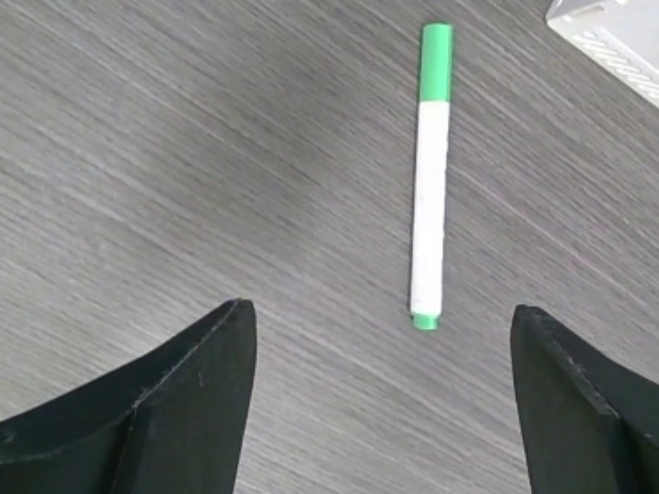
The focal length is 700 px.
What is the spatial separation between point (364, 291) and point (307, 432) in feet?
0.207

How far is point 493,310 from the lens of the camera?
11.77 inches

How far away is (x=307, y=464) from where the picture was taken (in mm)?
291

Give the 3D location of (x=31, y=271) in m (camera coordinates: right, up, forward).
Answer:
(-0.106, -0.009, 0.259)

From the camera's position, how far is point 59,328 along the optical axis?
10.38 inches

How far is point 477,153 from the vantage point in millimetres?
287

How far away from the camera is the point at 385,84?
0.275 m

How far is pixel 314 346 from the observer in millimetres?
285

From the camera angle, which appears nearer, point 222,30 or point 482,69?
point 222,30

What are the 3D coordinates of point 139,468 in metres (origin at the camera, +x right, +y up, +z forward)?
(-0.023, -0.027, 0.086)

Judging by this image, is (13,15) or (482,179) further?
(482,179)

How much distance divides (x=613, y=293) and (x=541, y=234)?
0.158ft

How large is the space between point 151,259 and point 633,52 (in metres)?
0.205

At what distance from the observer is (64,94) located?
9.96 inches

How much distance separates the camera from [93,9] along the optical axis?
0.251 meters

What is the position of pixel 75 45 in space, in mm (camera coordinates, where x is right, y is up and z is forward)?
(-89, 71, 251)

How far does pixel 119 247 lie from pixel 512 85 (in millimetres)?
170

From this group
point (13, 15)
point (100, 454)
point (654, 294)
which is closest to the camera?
point (100, 454)

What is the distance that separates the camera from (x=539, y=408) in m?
0.120

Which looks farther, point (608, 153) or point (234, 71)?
point (608, 153)

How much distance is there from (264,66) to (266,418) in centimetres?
13.9

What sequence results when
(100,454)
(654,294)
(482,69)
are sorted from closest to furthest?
(100,454) < (482,69) < (654,294)

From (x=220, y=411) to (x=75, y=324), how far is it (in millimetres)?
160
